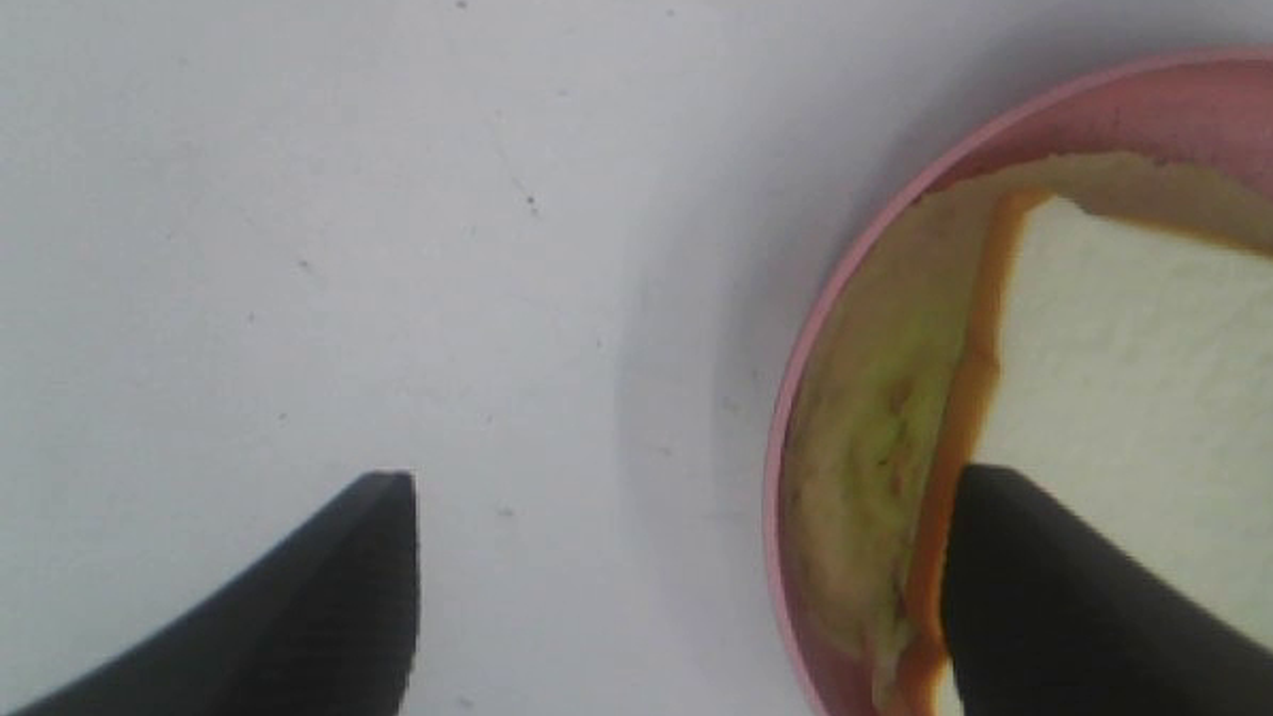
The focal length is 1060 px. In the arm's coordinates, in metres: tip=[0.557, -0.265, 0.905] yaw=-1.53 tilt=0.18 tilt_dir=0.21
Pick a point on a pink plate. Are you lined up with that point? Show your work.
Pink plate: at (1271, 118)
Where the gripper would land: (688, 282)
Offset right in the image: about 0.130 m
Offset up in the image: about 0.044 m
Image right, in the arm's axes = (cos(yaw), sin(yaw)) = (cos(-1.53), sin(-1.53)) = (0.041, -0.999)
Image up, in the arm's axes = (-sin(yaw), cos(yaw)) = (0.999, 0.041)
Move = offset right * image right + offset up * image up = 0.130 * (0.041, -0.999) + 0.044 * (0.999, 0.041) = (0.049, -0.128) m
New position = tip + move = (0.557, -0.265) + (0.049, -0.128) = (0.606, -0.393) m
Length of the move = sqrt(0.049^2 + (-0.128)^2) = 0.137 m
Lined up (within 0.02 m)? 0.137 >= 0.02, so no
